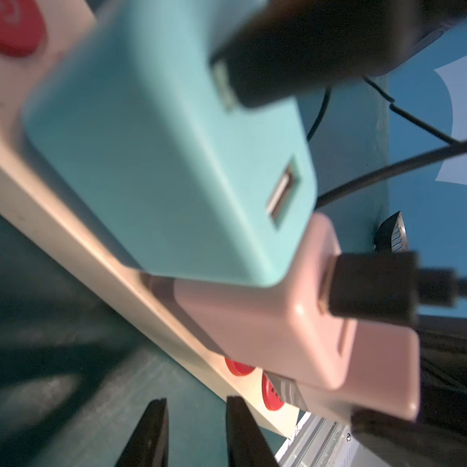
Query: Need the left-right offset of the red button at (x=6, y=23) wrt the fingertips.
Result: 41 mm left
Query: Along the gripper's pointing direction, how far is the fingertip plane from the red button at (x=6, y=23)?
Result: 8 mm
